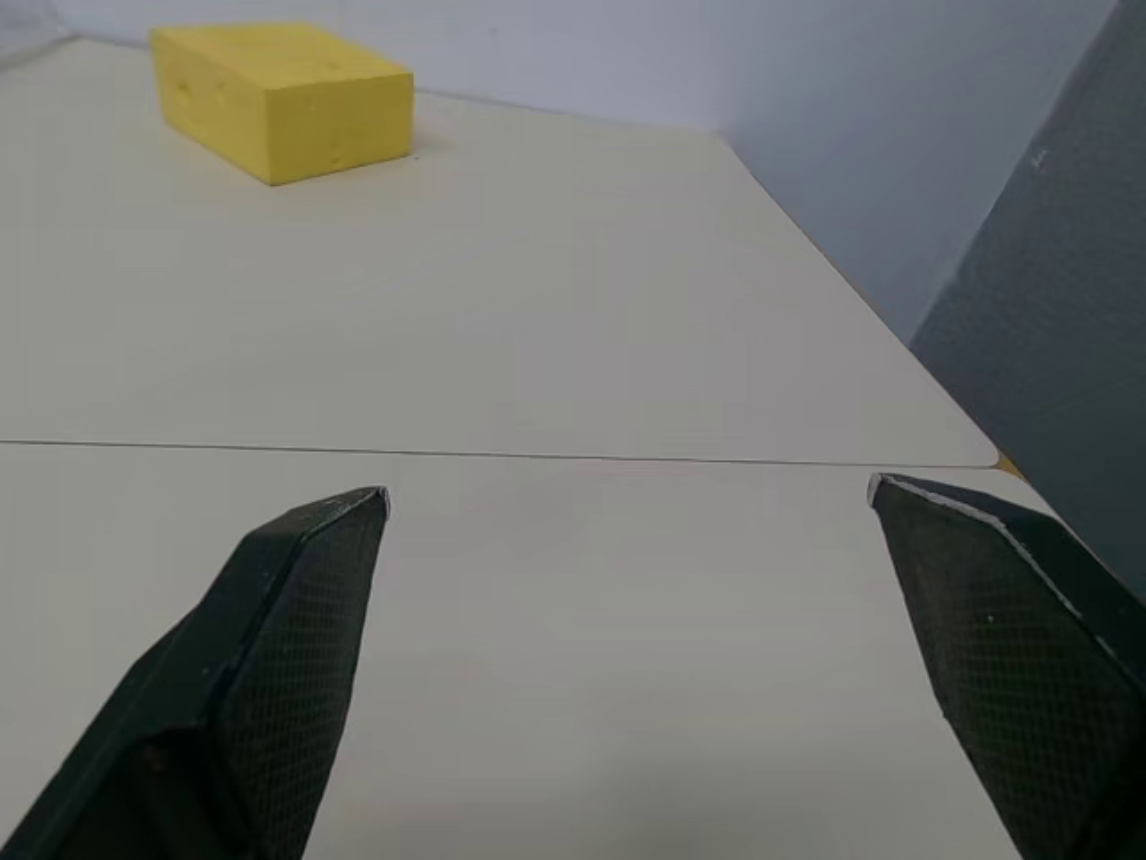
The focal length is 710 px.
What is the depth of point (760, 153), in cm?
62.6
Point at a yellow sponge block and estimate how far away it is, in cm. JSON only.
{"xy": [289, 99], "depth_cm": 34.3}
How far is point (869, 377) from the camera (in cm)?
33.0
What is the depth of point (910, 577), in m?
0.09
